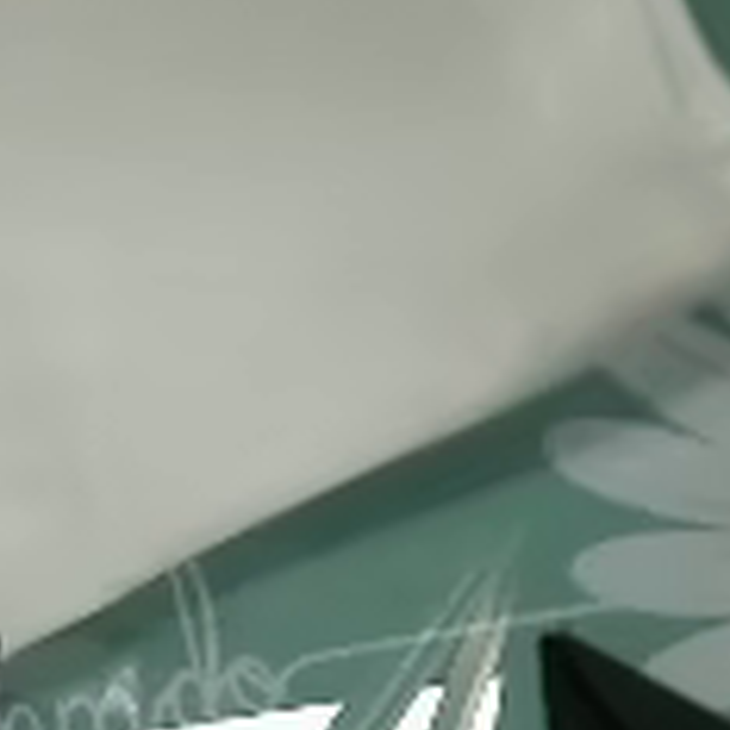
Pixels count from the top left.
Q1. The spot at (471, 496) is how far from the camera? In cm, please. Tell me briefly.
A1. The depth of the spot at (471, 496) is 23.0 cm.

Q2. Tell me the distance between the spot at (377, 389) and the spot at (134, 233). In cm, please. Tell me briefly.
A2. The distance of the spot at (377, 389) from the spot at (134, 233) is about 4.8 cm.

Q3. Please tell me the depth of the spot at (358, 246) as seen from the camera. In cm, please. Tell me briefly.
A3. The z-distance from the camera to the spot at (358, 246) is 21.7 cm.

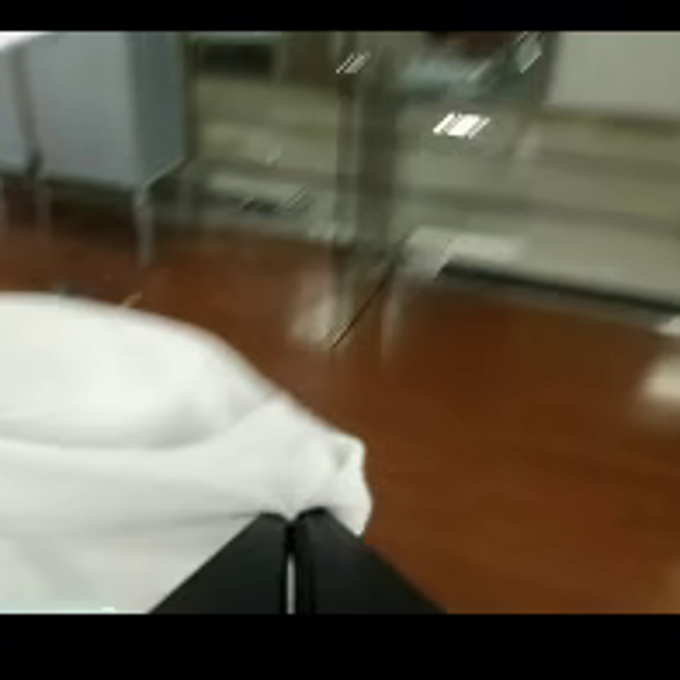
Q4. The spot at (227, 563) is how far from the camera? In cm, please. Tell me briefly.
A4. The depth of the spot at (227, 563) is 14.9 cm.

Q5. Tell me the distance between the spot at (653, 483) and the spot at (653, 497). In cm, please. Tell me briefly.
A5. The distance of the spot at (653, 483) from the spot at (653, 497) is about 4.8 cm.

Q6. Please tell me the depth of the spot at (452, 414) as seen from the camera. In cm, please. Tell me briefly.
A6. The z-distance from the camera to the spot at (452, 414) is 198.8 cm.

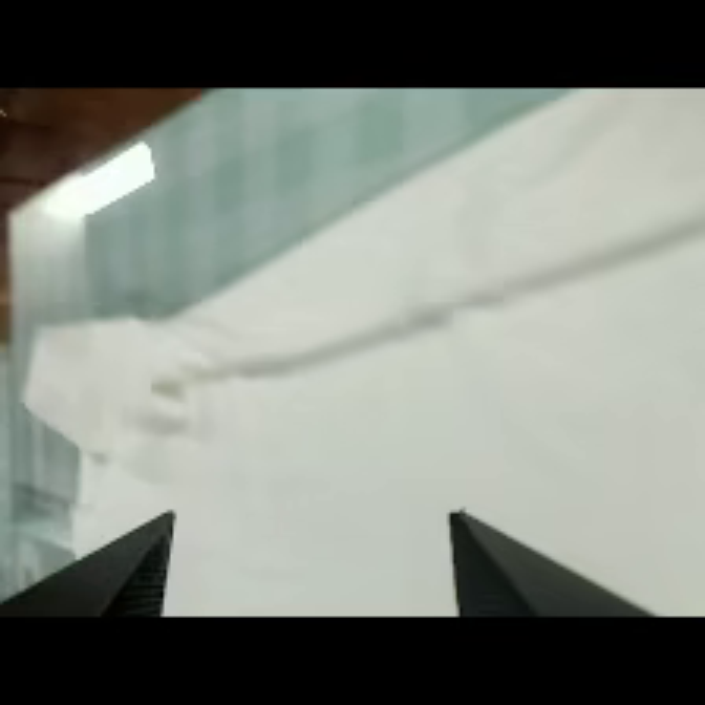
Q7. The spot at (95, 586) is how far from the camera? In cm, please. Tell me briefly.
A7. The depth of the spot at (95, 586) is 14.4 cm.

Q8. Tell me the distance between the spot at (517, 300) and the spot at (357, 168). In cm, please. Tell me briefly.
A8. The distance of the spot at (517, 300) from the spot at (357, 168) is about 13.9 cm.

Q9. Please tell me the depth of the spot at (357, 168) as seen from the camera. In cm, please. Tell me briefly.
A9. The z-distance from the camera to the spot at (357, 168) is 41.4 cm.

